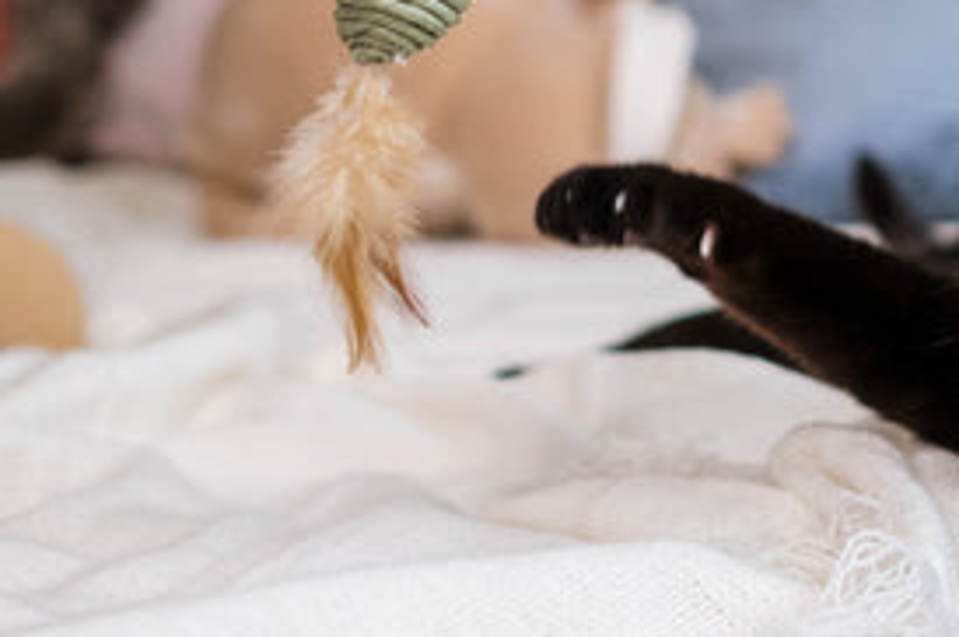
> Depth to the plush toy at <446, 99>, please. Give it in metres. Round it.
1.58 metres
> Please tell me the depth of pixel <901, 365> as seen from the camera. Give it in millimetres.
1102 millimetres
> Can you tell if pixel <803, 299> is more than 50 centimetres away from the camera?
yes
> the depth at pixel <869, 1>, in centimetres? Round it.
162 centimetres
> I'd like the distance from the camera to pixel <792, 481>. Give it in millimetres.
1069 millimetres
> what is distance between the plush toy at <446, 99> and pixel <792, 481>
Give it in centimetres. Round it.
56 centimetres
